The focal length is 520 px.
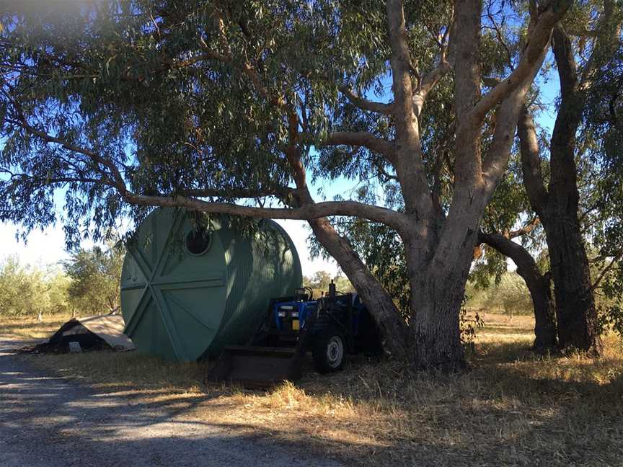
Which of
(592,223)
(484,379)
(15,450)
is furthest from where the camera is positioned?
(592,223)

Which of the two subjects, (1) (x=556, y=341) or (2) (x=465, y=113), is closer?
(2) (x=465, y=113)

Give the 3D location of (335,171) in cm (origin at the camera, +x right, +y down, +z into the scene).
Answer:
(63, -162, 1377)

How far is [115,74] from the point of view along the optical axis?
894 centimetres

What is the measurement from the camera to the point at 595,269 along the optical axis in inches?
566

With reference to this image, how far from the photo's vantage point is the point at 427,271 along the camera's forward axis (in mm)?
8984

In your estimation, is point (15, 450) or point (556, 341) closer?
point (15, 450)

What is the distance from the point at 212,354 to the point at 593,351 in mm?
7911

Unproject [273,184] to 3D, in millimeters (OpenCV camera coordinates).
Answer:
(-699, -899, 9672)

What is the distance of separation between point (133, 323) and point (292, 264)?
13.3 ft

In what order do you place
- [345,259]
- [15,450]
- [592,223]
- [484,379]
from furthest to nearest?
[592,223] → [345,259] → [484,379] → [15,450]

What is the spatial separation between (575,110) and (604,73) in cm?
77

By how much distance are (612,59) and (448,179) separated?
5504mm

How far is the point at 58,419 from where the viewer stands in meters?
7.11

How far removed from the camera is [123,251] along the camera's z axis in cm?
1259

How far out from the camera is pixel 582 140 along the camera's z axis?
1134 centimetres

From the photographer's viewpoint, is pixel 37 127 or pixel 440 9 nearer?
pixel 37 127

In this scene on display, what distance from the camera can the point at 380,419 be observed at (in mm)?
6566

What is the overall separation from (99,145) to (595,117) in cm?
930

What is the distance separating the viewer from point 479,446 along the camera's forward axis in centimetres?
549

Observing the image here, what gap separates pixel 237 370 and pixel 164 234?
380 cm

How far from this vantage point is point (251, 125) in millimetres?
9227

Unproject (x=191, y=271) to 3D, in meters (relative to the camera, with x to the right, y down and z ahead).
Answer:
(-2.53, 0.80, 11.04)
